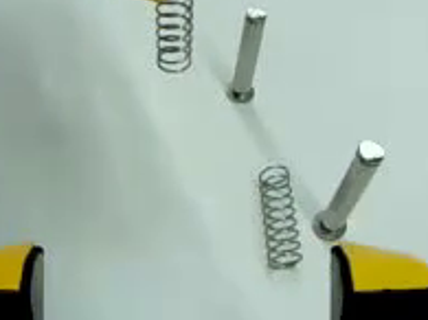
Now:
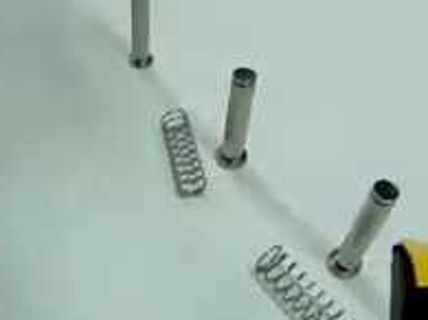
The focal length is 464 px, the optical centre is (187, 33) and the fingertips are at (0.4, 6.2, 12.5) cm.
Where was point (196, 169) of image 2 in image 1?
[289, 239]
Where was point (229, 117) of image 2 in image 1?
[341, 190]
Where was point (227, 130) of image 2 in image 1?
[334, 201]
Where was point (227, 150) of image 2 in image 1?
[327, 220]
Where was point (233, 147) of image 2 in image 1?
[335, 219]
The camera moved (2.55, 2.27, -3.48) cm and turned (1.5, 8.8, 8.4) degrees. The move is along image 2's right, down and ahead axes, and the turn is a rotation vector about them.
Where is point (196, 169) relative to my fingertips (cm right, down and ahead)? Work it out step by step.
Match in image 1: (289, 239)
Lens distortion: too large to triangulate
Estimated depth ≈ 23.3 cm
Right of the camera ≈ 0.5 cm
Down from the camera ≈ 7.1 cm
From the fingertips = (right, down, depth) - fingertips = (0.5, 7.1, 23.3) - (0.4, 6.2, 12.5) = (0.1, 0.9, 10.8) cm
Is that point where the fingertips would close? no
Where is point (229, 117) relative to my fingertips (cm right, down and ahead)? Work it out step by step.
Match in image 1: (341, 190)
Lens distortion: too large to triangulate
Estimated depth ≈ 22.3 cm
Right of the camera = (x - centre x) * depth / focal length = (229 - 187) * 22.3 / 464 = 2.0 cm
Down from the camera = (y - centre y) * depth / focal length = (117 - 33) * 22.3 / 464 = 4.0 cm
From the fingertips = (right, down, depth) - fingertips = (2.0, 4.0, 22.3) - (0.4, 6.2, 12.5) = (1.6, -2.2, 9.8) cm
Is that point where the fingertips would close? no
